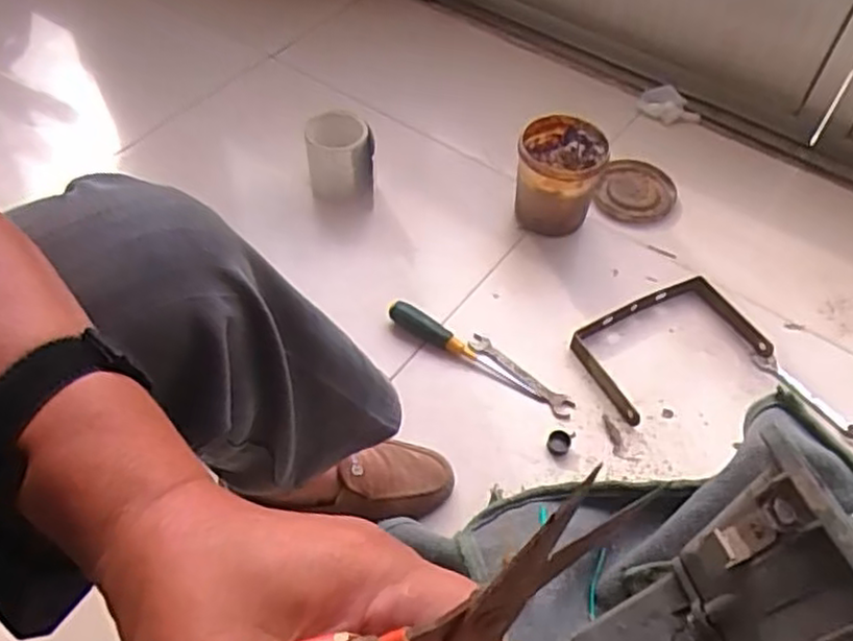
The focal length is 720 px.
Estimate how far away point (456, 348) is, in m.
0.946
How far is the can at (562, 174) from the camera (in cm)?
107.1
